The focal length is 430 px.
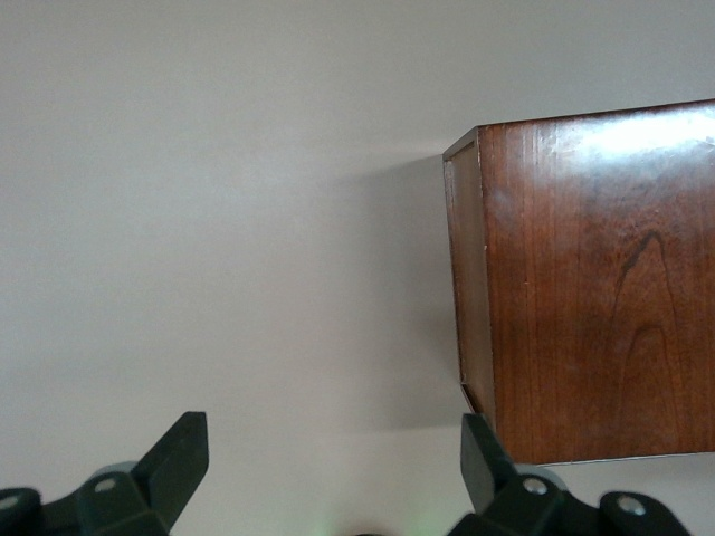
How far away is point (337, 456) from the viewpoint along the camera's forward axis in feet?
2.215

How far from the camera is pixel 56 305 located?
658mm

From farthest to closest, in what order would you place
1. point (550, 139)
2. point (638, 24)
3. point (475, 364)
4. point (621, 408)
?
point (638, 24) → point (475, 364) → point (621, 408) → point (550, 139)

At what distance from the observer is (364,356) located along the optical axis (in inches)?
25.62

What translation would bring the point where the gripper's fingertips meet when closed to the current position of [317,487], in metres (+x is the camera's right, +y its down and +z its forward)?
(-0.058, 0.279, 0.520)

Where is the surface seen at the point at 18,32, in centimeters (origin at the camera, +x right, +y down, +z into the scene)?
(-47.8, -33.5, 60.3)

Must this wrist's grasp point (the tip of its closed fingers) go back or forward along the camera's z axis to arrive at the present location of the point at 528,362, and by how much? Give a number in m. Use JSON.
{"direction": "forward", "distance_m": 0.261}

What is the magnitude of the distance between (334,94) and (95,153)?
1.173 ft

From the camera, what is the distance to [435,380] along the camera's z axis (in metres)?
0.651

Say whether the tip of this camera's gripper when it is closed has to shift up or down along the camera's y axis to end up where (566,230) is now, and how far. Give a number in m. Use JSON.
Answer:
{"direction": "up", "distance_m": 0.102}

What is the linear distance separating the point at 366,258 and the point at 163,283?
1.008ft

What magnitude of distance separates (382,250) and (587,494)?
496 mm

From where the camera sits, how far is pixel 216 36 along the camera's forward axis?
594 mm

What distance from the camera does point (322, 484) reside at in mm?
683

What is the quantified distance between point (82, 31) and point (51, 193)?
23.2 cm

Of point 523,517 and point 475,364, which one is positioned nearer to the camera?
point 523,517

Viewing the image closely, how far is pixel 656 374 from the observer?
1.386 ft

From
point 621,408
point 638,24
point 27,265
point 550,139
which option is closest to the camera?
point 550,139

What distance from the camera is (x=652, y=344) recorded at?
0.418m

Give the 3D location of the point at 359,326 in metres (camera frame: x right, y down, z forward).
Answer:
(-0.003, 0.080, 0.645)

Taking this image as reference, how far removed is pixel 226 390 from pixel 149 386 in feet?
0.402

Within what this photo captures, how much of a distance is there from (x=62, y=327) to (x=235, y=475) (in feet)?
1.162

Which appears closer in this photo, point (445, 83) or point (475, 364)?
point (475, 364)

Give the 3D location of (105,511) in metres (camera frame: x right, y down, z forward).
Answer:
(-0.056, 0.053, 0.095)

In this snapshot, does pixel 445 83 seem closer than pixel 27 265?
Yes

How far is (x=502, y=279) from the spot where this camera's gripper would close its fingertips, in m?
0.295

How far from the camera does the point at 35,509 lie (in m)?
0.098
